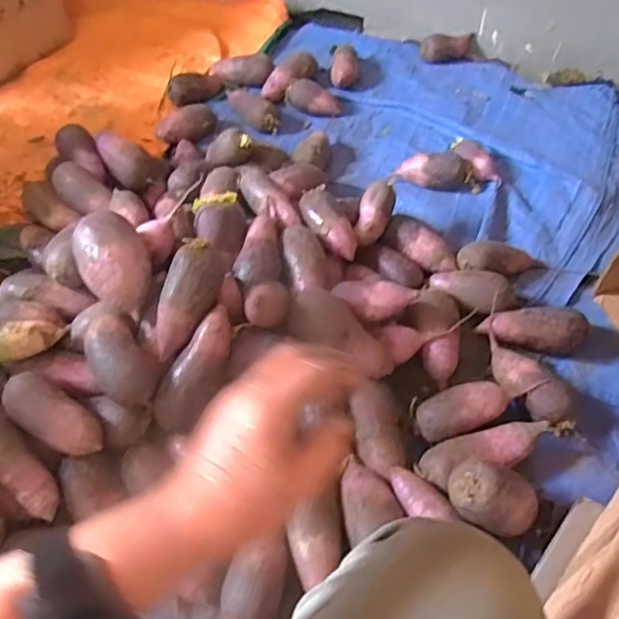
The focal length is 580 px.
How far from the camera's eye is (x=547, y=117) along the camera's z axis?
1.248m

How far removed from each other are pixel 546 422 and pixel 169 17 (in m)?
1.427

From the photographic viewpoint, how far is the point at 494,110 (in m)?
1.277

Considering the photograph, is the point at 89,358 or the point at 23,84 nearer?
the point at 89,358

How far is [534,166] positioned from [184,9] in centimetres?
105.7

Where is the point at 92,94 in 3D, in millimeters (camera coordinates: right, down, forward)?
(-522, -516, 1396)

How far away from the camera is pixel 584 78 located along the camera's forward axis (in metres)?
1.290

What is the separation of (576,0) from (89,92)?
111.3 centimetres

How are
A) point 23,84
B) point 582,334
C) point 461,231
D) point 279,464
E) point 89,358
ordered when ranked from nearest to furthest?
point 279,464 < point 89,358 < point 582,334 < point 461,231 < point 23,84

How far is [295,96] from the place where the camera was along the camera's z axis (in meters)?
1.276

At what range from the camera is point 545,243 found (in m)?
1.048

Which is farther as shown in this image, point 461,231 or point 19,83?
point 19,83

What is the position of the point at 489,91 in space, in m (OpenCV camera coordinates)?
(0.404, -0.490, 1.306)

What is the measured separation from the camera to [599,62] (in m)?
1.273

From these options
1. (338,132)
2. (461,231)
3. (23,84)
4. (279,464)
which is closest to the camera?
(279,464)

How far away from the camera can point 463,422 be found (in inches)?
31.39

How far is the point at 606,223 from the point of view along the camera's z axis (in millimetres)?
1047

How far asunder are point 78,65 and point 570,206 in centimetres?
120.1

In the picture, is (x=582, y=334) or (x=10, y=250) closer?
(x=582, y=334)

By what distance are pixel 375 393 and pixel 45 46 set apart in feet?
4.243

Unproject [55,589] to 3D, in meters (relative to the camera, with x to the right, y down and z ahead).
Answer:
(-0.111, 0.122, 0.253)

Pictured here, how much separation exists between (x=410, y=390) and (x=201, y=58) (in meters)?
1.010

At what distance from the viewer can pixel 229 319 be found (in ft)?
2.627
